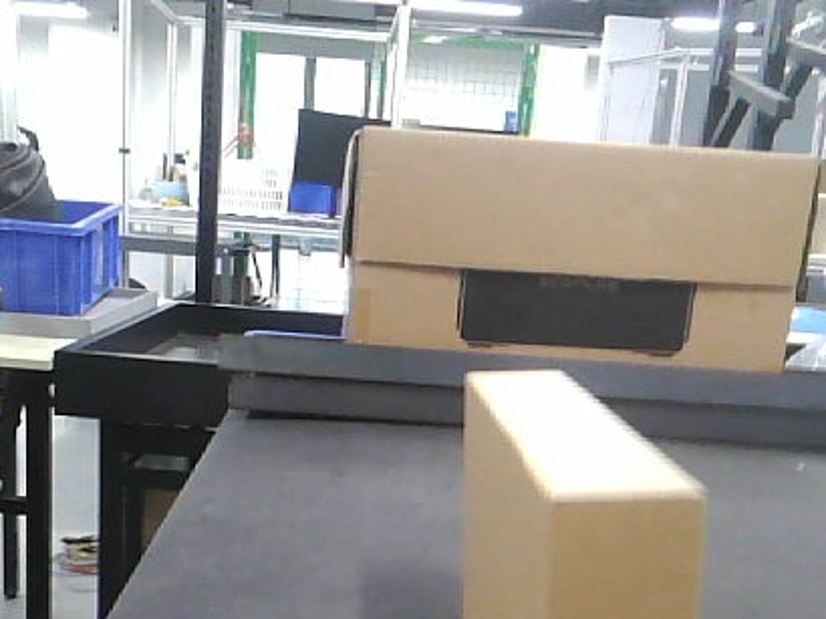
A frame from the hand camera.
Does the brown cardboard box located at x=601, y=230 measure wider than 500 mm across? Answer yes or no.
No.
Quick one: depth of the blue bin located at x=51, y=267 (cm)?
168.4 cm.
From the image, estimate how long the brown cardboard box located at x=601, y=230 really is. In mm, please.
473 mm.
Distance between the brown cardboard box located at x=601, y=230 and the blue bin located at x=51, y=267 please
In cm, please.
100.8 cm.
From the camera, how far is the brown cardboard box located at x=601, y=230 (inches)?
40.5 in.
